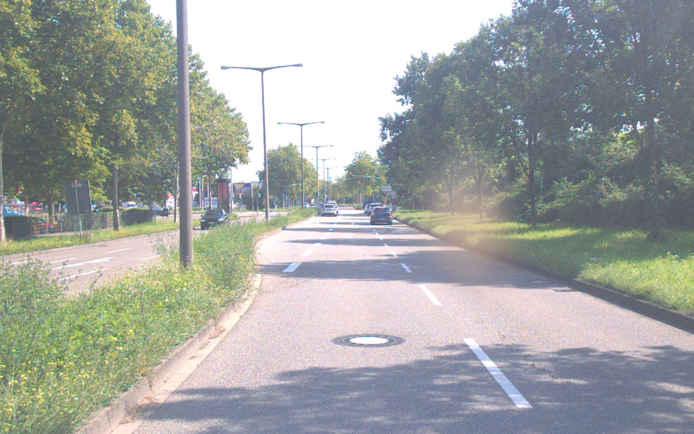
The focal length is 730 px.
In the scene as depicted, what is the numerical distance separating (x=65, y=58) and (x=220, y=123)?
105 feet

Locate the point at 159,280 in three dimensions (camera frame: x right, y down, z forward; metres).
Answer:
(-2.48, 0.79, 9.83)

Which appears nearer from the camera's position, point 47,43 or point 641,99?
point 641,99

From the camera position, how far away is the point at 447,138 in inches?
1854

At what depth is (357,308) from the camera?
35.5 ft

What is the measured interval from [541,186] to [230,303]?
3653cm

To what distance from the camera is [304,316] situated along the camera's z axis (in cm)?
1024

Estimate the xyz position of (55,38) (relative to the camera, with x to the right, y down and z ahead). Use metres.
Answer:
(-11.96, -7.01, 30.43)

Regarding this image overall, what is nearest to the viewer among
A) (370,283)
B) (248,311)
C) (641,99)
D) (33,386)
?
(33,386)

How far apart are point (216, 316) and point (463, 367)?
3.36 m

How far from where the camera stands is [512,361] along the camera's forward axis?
737cm

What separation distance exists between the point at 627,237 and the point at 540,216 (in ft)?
56.6

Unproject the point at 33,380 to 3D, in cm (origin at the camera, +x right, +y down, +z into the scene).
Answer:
(-205, 101, 489)

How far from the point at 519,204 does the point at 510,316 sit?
35.6m

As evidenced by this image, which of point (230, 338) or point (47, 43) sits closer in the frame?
point (230, 338)

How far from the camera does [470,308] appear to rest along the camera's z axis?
36.3ft

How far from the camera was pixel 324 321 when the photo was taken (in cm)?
972

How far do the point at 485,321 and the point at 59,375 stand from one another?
248 inches

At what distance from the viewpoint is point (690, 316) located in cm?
947

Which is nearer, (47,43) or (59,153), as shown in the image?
(47,43)

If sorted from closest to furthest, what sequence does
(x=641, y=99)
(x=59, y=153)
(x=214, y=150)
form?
(x=641, y=99) < (x=59, y=153) < (x=214, y=150)

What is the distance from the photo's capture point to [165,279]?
392 inches

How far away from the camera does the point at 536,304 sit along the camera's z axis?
1149 cm
